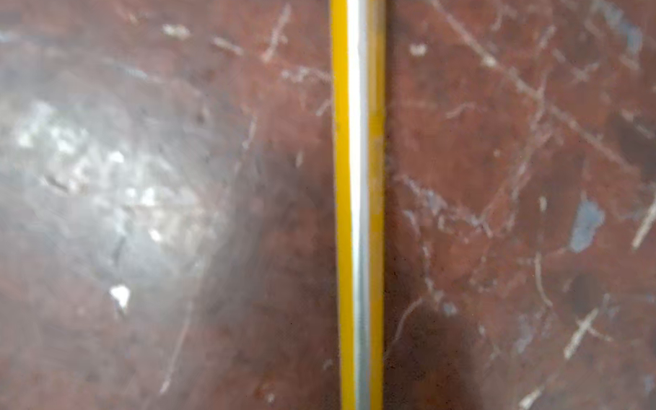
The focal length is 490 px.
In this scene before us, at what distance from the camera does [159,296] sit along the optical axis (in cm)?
8.5

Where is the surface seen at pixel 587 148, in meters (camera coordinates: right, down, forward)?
(0.042, -0.009, 0.073)

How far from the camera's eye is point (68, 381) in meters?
0.09

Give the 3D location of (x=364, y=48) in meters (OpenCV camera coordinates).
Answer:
(0.006, -0.020, 0.068)

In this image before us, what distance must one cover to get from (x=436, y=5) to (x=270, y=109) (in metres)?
0.03

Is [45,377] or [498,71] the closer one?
[498,71]

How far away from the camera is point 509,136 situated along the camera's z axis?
0.240 ft

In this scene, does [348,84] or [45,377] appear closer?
[348,84]

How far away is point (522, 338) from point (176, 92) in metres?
0.07

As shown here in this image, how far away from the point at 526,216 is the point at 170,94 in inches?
2.27

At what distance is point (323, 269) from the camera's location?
82 mm

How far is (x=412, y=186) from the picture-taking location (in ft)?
0.25

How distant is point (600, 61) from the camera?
0.225 feet

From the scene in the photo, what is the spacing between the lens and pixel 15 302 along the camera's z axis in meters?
0.09

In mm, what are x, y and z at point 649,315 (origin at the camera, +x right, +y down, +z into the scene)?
(60, 19, 82)

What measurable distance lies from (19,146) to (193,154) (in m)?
0.02

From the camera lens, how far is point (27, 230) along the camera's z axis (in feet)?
0.27

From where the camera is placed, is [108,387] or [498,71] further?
[108,387]

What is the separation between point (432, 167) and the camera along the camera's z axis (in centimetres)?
7.6

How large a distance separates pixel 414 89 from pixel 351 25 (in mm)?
13
